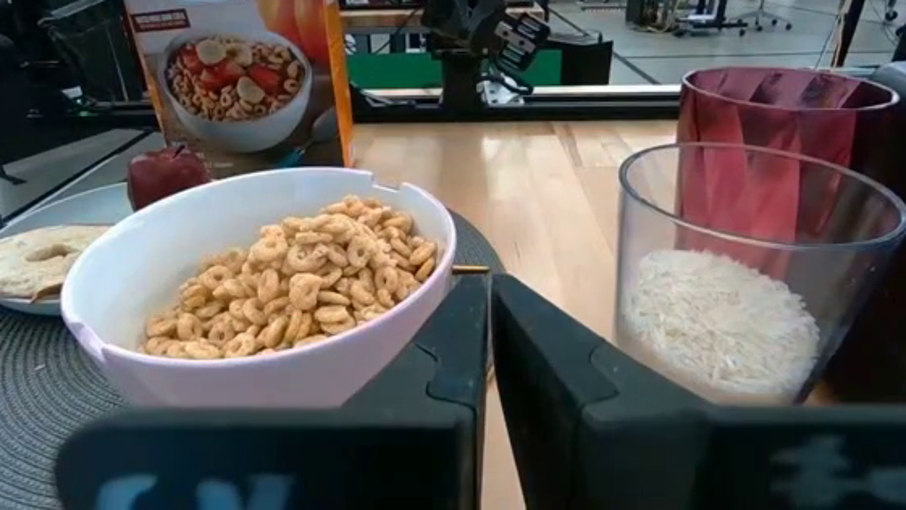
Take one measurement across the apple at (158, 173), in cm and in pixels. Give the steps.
True size ≈ 5.5 cm
Opposite edges: (127, 186), (199, 157)
Size in the image = √((199 − 127)² + (186 − 157)²) = 78 px
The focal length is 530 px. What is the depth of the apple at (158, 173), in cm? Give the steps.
Depth = focal length × true size ÷ size in the image = 530 × 5.5 ÷ 78 = 37.4 cm
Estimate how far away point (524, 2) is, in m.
0.58
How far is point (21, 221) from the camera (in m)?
0.43
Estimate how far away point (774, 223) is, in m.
0.22
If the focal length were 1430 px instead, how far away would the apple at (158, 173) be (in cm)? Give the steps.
Depth = focal length × true size ÷ size in the image = 1430 × 5.5 ÷ 78 = 100.8 cm
